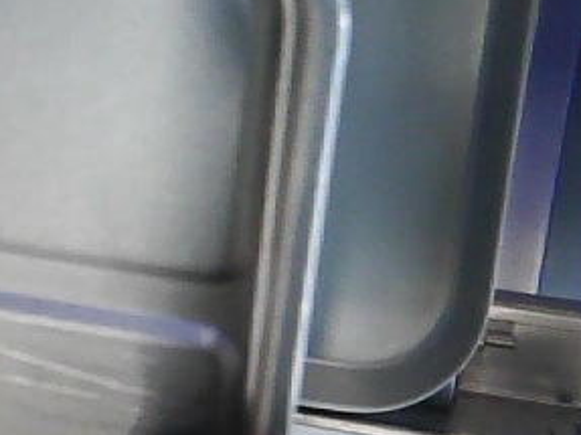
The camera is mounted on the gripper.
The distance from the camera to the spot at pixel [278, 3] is 11.2 centimeters.
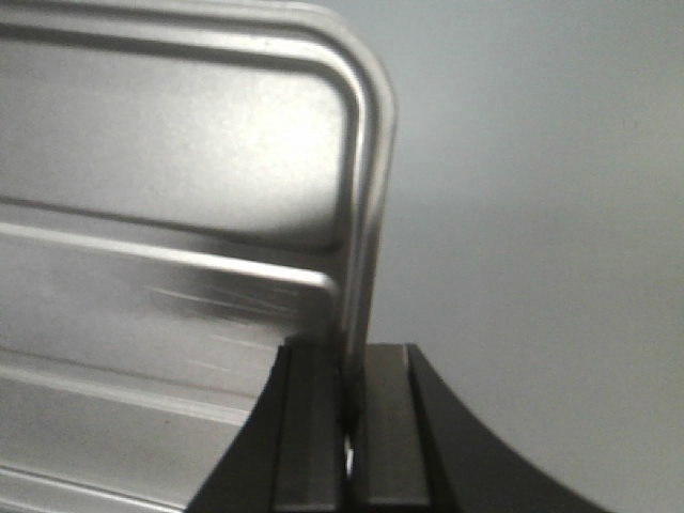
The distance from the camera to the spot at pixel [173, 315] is 13.2 centimeters.
